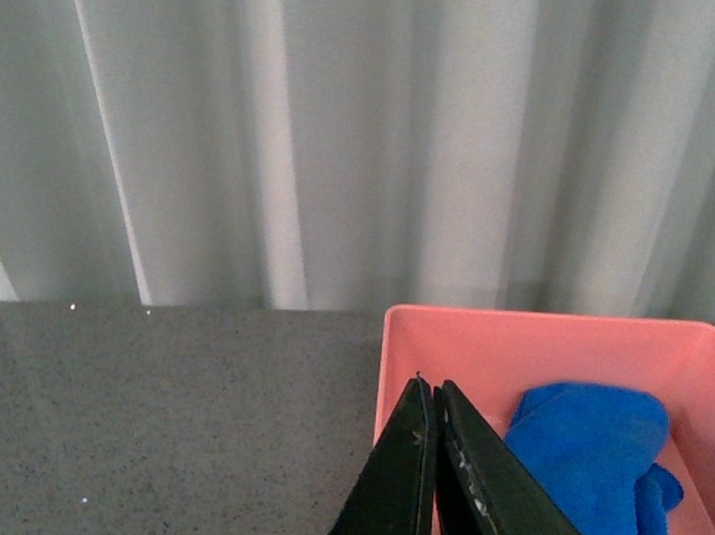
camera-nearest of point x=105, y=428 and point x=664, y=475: Point x=664, y=475.
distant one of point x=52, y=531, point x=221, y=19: Point x=221, y=19.
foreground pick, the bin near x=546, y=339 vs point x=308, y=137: The bin near x=546, y=339.
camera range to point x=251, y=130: 0.543 m.
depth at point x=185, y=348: 0.574 m.
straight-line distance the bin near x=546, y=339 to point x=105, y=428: 0.363 m.
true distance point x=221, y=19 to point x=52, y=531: 0.419 m.
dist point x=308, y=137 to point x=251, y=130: 0.059 m.
